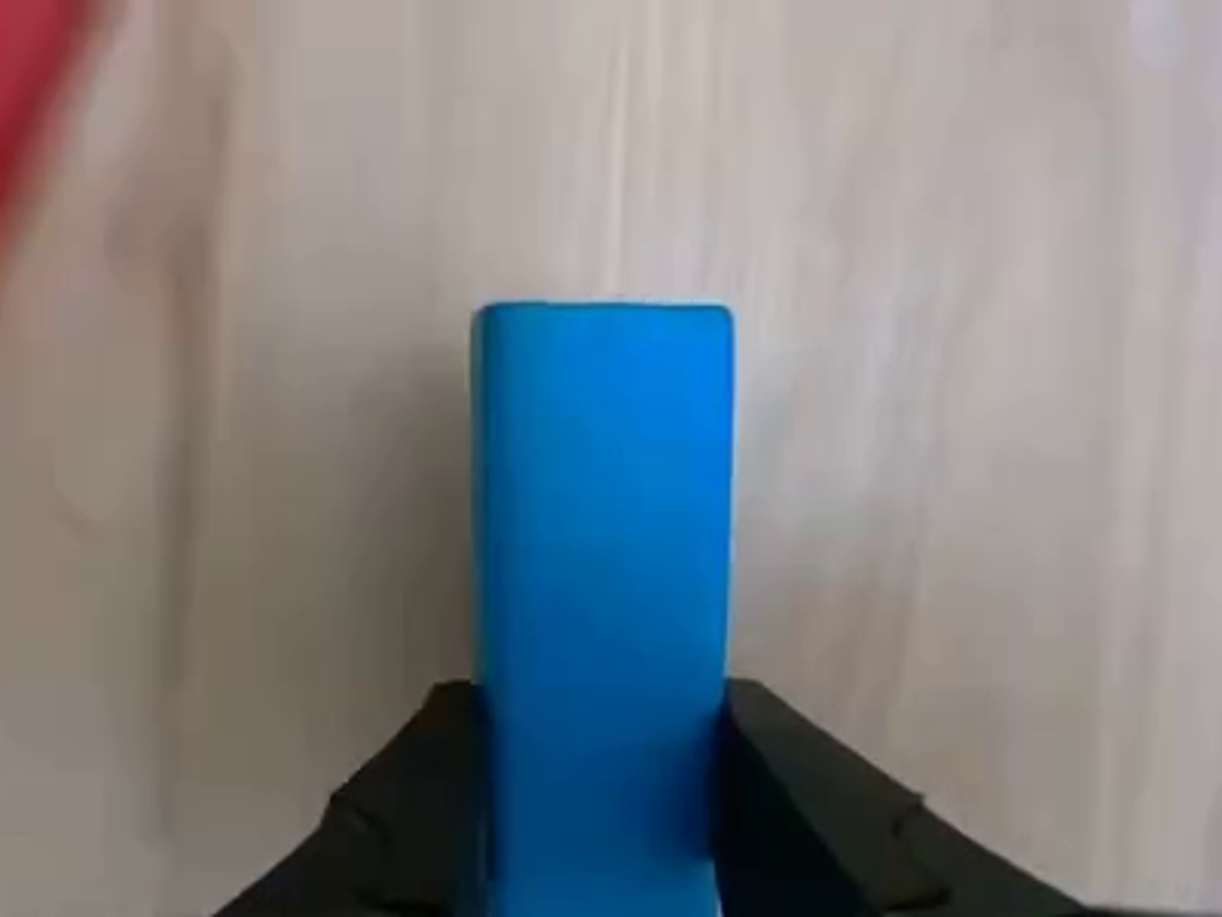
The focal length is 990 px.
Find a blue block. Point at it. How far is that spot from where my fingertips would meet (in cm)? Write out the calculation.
Where the fingertips would meet: pixel (594, 726), depth ~ 10.9 cm
Blue block: pixel (600, 377), depth ~ 8.6 cm
Ahead = object depth - fingertip depth = 8.6 - 10.9 = -2.3 cm
Right of the fingertips ~ -0.2 cm
Down from the fingertips ~ -3.4 cm
Straight-line distance = sqrt(ahead**2 + right**2 + down**2) = sqrt((-2.3)**2 + (-0.2)**2 + (-3.4)**2) = 4.1 cm
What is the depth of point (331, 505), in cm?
12.2
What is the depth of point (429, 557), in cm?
12.3
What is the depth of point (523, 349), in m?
0.084
